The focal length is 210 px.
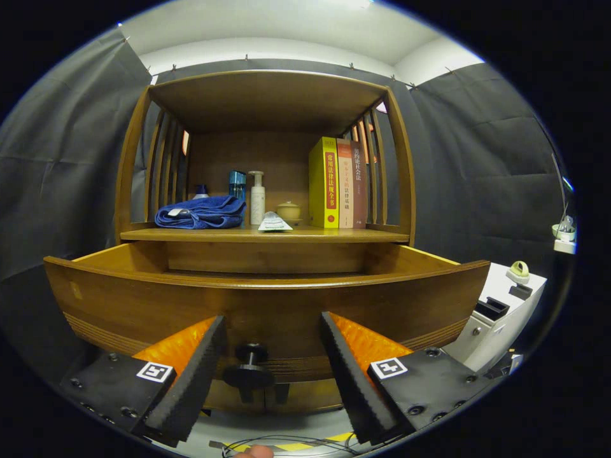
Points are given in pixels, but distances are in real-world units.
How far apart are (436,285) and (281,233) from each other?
25.4 centimetres

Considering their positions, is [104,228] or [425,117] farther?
[425,117]

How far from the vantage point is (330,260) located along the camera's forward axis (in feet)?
1.67

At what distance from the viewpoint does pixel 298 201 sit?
0.68 meters

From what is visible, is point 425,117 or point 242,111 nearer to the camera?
point 242,111

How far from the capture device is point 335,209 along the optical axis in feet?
1.74

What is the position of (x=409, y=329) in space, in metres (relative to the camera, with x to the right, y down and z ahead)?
(0.111, 0.113, 0.170)

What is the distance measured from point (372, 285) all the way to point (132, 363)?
0.555 ft

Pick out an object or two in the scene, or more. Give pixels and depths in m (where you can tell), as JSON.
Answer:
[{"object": "folded blue towel", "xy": [203, 212], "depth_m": 0.397}, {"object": "small white packet", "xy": [273, 222]}, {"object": "wooden top shelf", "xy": [267, 96], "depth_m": 0.416}, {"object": "white pump bottle", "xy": [256, 198], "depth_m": 0.614}, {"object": "dark round knob", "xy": [249, 363]}, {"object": "countertop", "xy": [324, 235], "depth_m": 0.362}]

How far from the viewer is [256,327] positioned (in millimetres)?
142

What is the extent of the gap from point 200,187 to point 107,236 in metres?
0.53

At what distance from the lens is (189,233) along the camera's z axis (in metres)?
0.30

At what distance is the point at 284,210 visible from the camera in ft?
1.96

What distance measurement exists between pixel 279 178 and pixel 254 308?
58.2 centimetres

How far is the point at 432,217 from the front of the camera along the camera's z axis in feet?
3.82

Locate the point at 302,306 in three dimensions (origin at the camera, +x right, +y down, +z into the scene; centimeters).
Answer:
(-0.1, 6.7, 14.7)

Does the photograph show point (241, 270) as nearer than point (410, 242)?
No

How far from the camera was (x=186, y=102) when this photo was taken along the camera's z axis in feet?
1.22
